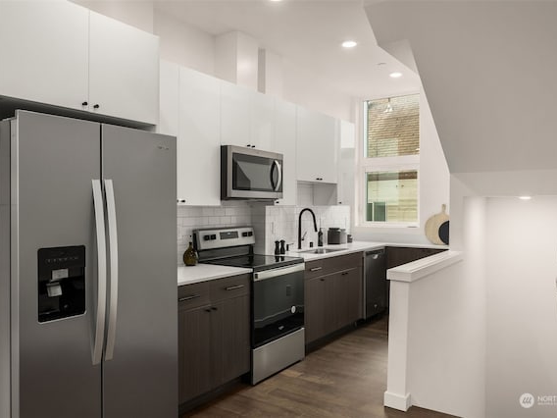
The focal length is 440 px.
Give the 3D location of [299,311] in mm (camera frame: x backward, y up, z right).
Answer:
(-4027, -932, 192)

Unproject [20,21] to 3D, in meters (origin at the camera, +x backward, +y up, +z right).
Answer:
(-2.05, 0.87, -1.20)

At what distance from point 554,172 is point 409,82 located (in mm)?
2707

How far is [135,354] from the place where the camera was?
2.37 m

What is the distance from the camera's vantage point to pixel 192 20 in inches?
151

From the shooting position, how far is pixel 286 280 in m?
3.86

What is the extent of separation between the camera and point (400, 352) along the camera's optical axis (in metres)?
2.70

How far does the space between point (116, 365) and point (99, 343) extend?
191 mm

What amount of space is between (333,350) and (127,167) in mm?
2927

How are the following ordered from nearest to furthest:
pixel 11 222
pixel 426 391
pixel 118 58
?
pixel 11 222 → pixel 118 58 → pixel 426 391

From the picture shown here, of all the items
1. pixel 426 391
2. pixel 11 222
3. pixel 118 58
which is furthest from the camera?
pixel 426 391

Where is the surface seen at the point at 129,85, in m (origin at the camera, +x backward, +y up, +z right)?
(-2.54, 0.71, -0.85)

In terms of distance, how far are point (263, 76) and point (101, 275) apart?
306 centimetres

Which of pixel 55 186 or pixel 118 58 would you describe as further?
pixel 118 58

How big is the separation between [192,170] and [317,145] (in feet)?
6.48

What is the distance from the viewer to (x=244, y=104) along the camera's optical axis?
3.88m

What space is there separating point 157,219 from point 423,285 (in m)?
1.78

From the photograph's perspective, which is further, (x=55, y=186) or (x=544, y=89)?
(x=544, y=89)

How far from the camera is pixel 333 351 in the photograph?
4.34m

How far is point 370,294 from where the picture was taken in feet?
17.5

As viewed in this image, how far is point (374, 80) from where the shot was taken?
18.2 ft

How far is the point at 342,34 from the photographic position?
4.10 m
